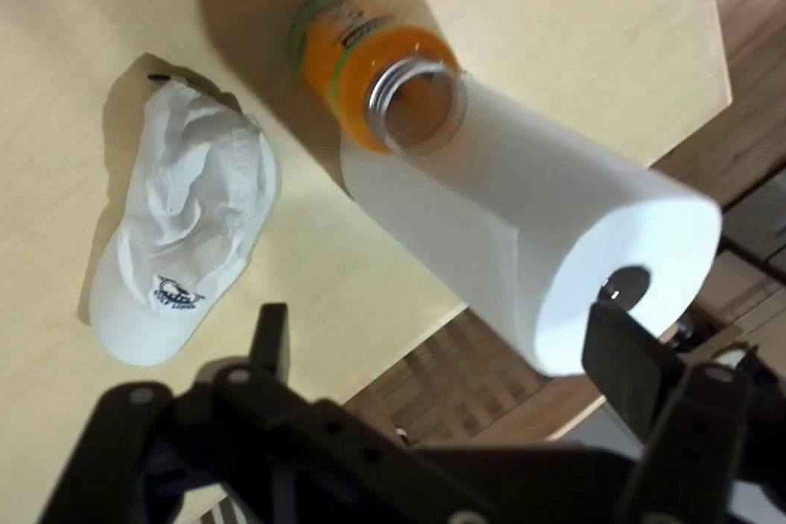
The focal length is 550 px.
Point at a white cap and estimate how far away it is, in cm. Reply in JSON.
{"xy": [202, 192], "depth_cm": 44.5}
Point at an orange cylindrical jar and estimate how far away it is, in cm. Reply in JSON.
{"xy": [379, 66], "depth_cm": 34.4}
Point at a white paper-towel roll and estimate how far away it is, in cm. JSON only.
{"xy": [525, 212], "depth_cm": 32.5}
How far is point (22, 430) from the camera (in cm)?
62.4
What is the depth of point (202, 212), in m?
0.456
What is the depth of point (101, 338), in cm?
55.4
